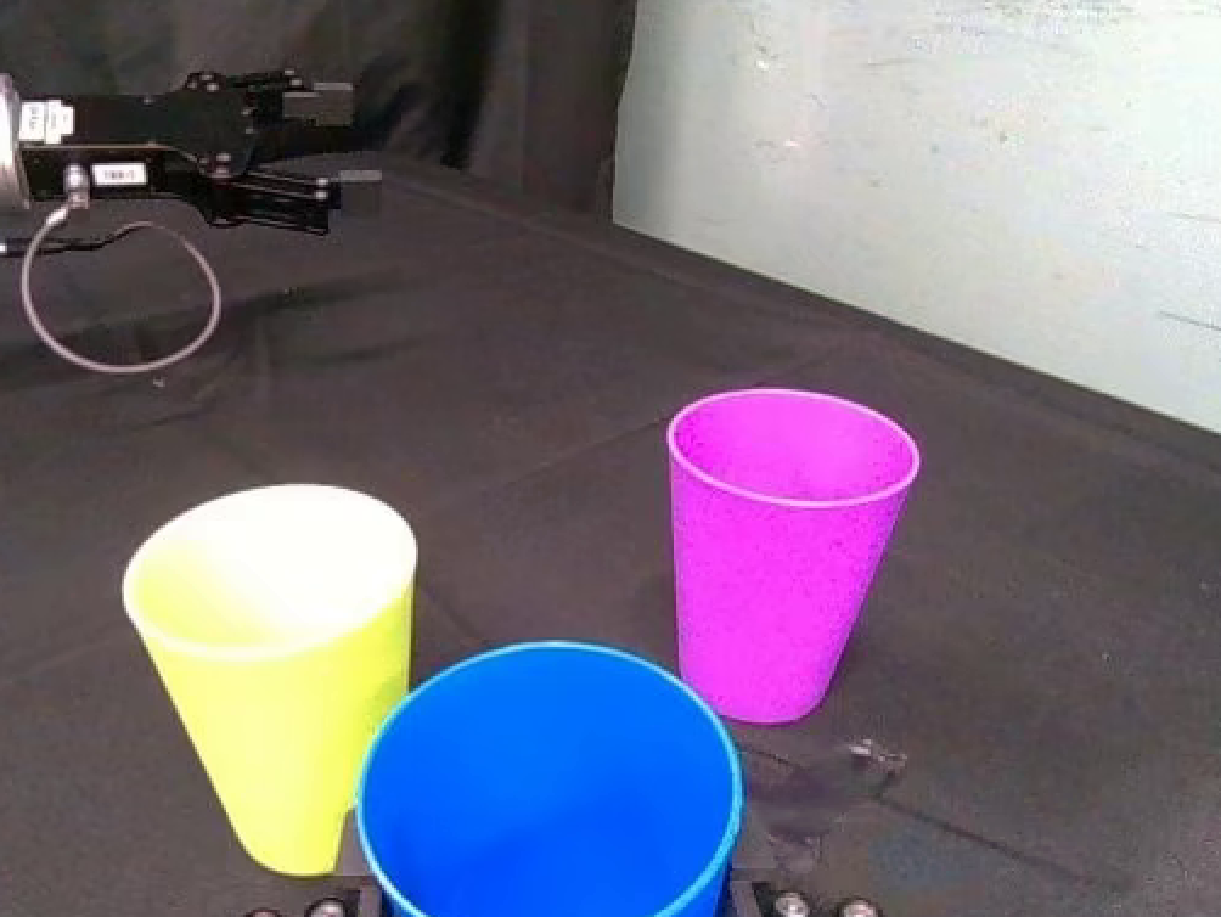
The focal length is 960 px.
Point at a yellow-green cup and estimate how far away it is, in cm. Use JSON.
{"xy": [271, 599], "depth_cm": 24.2}
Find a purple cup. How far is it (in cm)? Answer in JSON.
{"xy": [789, 563], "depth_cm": 23.6}
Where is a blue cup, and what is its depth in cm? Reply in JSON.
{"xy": [553, 806], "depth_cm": 18.9}
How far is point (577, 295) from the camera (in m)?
0.572
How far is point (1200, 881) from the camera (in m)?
0.231
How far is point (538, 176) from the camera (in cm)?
92.9
